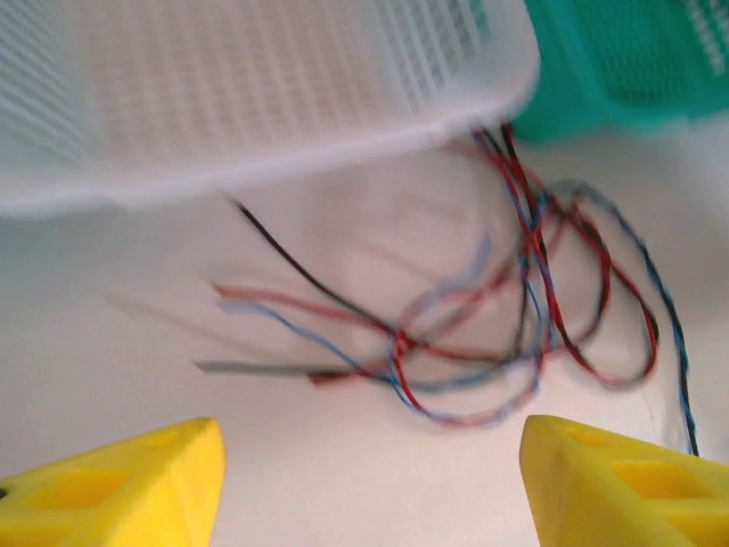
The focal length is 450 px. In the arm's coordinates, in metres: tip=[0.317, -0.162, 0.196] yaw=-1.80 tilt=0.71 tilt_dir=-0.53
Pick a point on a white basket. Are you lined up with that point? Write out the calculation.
White basket: pixel (219, 94)
Spot straight below the gripper: (296, 398)
Offset right in the picture ≈ -0.054 m
Offset up in the picture ≈ 0.186 m
Picture right, in the arm's axes = (cos(yaw), sin(yaw)) = (cos(-1.80), sin(-1.80)) = (-0.227, -0.974)
Picture up, in the arm's axes = (-sin(yaw), cos(yaw)) = (0.974, -0.227)
Move = offset right * picture right + offset up * picture up = -0.054 * (-0.227, -0.974) + 0.186 * (0.974, -0.227) = (0.193, 0.010) m
New position = tip + move = (0.317, -0.162) + (0.193, 0.010) = (0.510, -0.152) m
Distance to move = sqrt(0.193^2 + 0.010^2) = 0.193 m
Lined up (within 0.02 m)? 0.193 >= 0.02, so no
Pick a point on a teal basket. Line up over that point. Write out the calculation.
Teal basket: pixel (641, 65)
Spot straight below the gripper: (296, 398)
Offset right in the picture ≈ 0.275 m
Offset up in the picture ≈ 0.259 m
Picture right, in the arm's axes = (cos(yaw), sin(yaw)) = (cos(-1.80), sin(-1.80)) = (-0.227, -0.974)
Picture up, in the arm's axes = (-sin(yaw), cos(yaw)) = (0.974, -0.227)
Move = offset right * picture right + offset up * picture up = 0.275 * (-0.227, -0.974) + 0.259 * (0.974, -0.227) = (0.190, -0.327) m
New position = tip + move = (0.317, -0.162) + (0.190, -0.327) = (0.507, -0.489) m
Distance to move = sqrt(0.190^2 + (-0.327)^2) = 0.378 m
Lined up already (within 0.02 m)? 0.378 >= 0.02, so no
